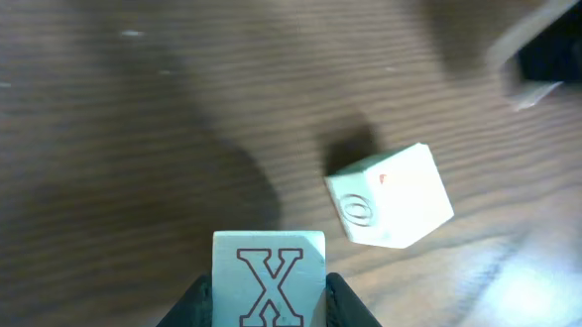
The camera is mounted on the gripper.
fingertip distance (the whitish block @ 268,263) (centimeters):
1.6
